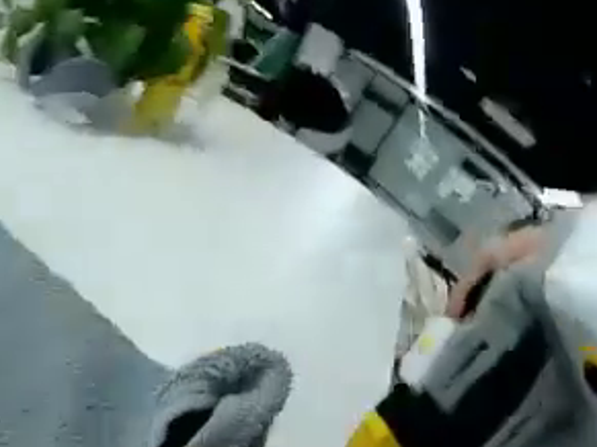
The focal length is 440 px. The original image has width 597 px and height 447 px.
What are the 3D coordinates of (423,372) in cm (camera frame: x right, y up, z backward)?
(5.7, -6.0, -17.5)

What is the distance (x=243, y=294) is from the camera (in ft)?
1.126

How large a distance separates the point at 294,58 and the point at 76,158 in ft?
5.641

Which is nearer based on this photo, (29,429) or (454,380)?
(29,429)

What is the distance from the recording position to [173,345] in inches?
9.31

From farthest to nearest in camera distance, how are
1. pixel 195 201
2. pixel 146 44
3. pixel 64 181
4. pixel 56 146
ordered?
1. pixel 146 44
2. pixel 195 201
3. pixel 56 146
4. pixel 64 181

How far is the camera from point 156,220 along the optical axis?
36.5cm

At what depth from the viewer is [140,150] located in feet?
1.685

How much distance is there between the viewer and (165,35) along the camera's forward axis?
0.538 meters

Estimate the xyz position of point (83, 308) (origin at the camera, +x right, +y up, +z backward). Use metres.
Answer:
(-0.114, -0.045, -0.207)

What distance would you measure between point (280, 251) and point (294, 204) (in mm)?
240

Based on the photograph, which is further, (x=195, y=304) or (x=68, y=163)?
(x=68, y=163)

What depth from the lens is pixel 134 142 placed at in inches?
20.81

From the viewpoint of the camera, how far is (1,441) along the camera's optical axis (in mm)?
116

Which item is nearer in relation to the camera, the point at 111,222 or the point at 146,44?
the point at 111,222

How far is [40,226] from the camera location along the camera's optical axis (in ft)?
0.833

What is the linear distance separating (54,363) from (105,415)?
0.036 m

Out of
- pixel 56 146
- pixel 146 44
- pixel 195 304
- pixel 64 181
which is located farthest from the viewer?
pixel 146 44

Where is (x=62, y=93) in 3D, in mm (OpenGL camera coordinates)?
(-269, 167, -450)

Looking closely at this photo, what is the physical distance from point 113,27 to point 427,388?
54.5 cm

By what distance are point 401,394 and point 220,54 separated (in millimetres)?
621

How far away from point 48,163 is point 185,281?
177 mm

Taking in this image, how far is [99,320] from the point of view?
206 mm
